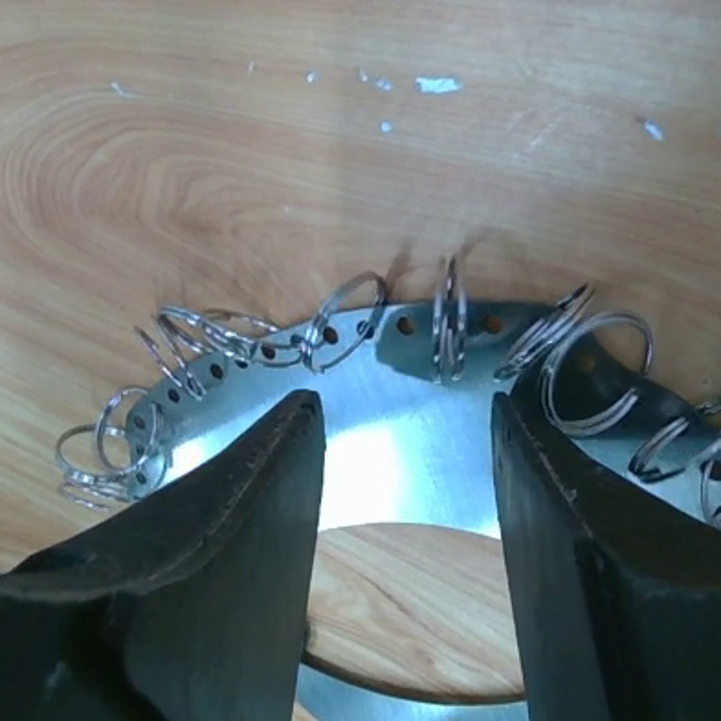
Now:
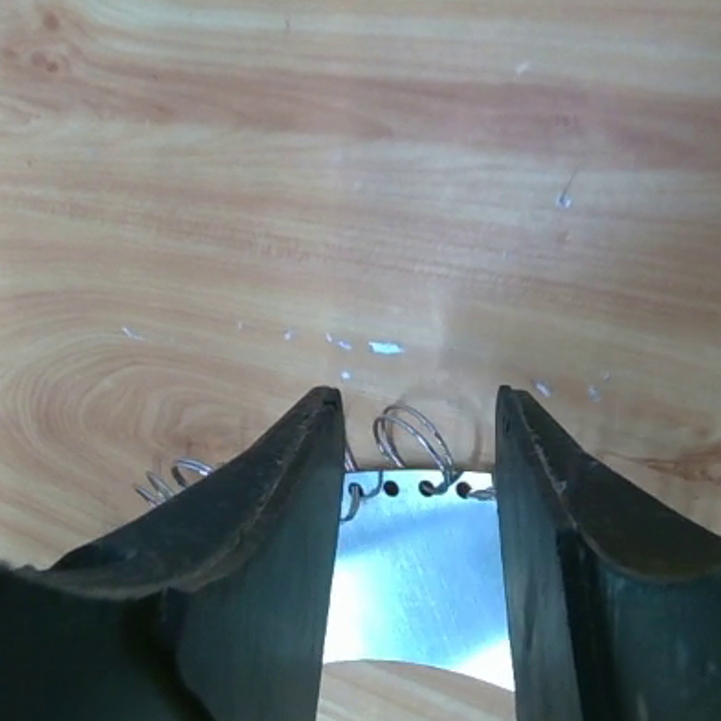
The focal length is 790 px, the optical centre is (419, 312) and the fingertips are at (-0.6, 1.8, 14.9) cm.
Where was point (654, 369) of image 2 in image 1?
out of view
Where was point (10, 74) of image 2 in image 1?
out of view
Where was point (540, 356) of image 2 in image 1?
[652, 83]
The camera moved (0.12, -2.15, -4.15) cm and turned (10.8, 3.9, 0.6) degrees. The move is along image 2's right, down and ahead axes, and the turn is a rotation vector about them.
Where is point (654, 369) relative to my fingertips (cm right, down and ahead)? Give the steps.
Match in image 1: out of view, so can't triangulate
Depth ≈ 15.8 cm
Right of the camera = (x − centre x) × depth / focal length = (654 − 419) × 15.8 / 790 = 4.7 cm
Down from the camera = (y − centre y) × depth / focal length = (369 − 312) × 15.8 / 790 = 1.1 cm
From the fingertips = (right, down, depth) − fingertips = (4.7, 1.1, 15.8) − (-0.6, 1.8, 14.9) = (5.3, -0.7, 0.9) cm
Would the fingertips close on that exact spot? no
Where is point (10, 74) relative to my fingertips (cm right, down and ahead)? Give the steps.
Match in image 1: out of view, so can't triangulate
Depth ≈ 21.7 cm
Right of the camera ≈ -11.4 cm
Down from the camera ≈ -6.6 cm
From the fingertips = (right, down, depth) − fingertips = (-11.4, -6.6, 21.7) − (-0.6, 1.8, 14.9) = (-10.8, -8.4, 6.8) cm
Would the fingertips close on that exact spot? no
